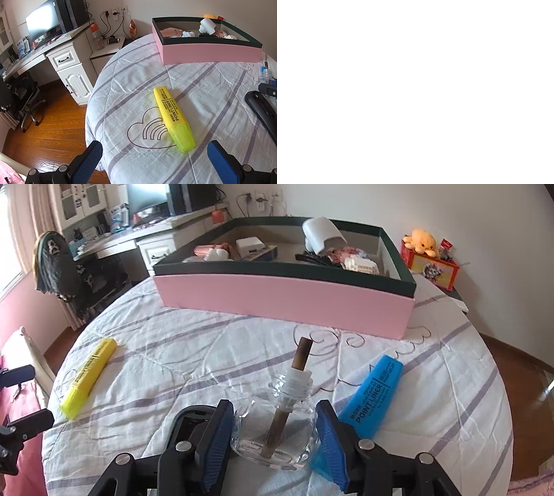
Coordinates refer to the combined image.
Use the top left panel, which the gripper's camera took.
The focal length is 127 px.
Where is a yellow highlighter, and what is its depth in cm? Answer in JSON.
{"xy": [173, 121], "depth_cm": 14.7}
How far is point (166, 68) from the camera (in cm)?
24.4
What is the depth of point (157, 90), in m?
0.19
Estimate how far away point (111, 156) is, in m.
0.14
